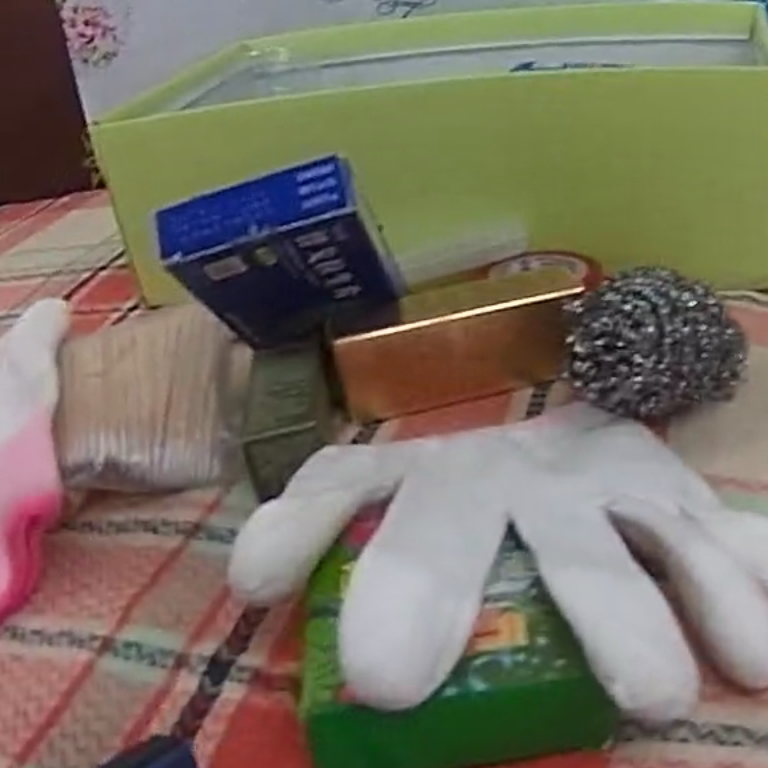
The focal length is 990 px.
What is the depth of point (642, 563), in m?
0.221
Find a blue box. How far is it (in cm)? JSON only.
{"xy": [278, 248], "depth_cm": 26.0}
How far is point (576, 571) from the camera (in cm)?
19.4
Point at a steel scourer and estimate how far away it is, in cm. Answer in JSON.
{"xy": [652, 342], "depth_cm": 26.0}
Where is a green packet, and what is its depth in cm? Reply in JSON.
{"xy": [451, 667], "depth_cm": 18.3}
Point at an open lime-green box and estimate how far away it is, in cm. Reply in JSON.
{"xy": [451, 162], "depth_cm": 35.1}
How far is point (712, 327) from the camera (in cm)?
26.8
